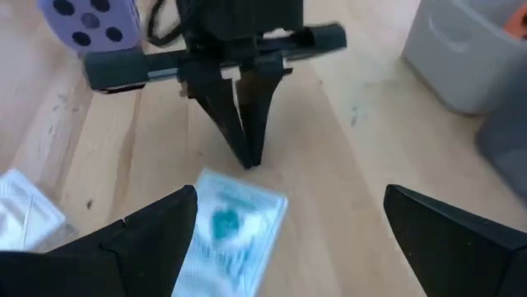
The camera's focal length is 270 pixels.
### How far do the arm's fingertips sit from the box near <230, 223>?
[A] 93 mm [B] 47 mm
A

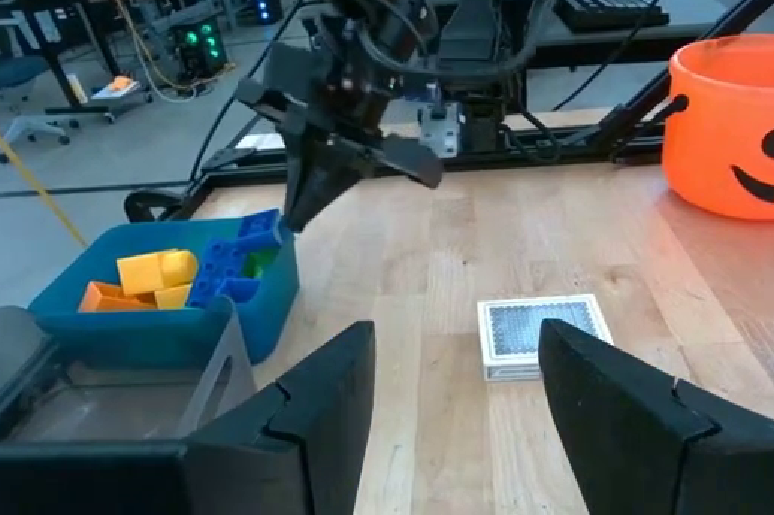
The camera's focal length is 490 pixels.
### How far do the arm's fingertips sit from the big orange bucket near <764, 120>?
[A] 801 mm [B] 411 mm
B

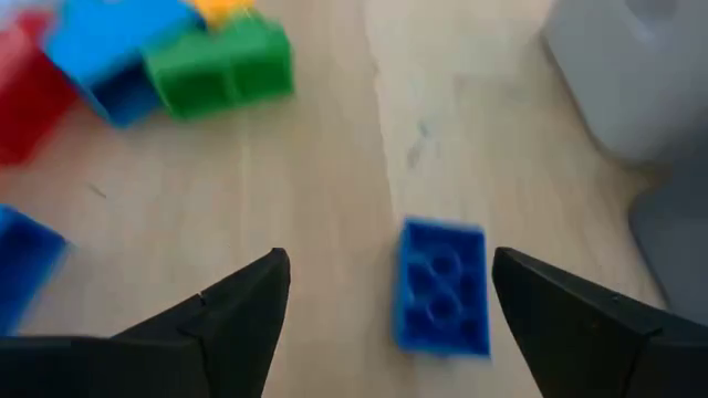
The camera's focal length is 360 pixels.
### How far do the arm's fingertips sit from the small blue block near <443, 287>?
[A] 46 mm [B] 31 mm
B

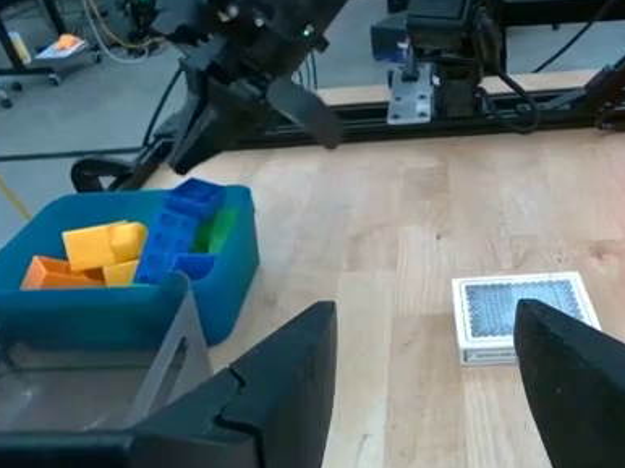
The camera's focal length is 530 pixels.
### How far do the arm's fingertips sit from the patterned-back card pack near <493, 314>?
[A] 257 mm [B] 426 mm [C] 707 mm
A

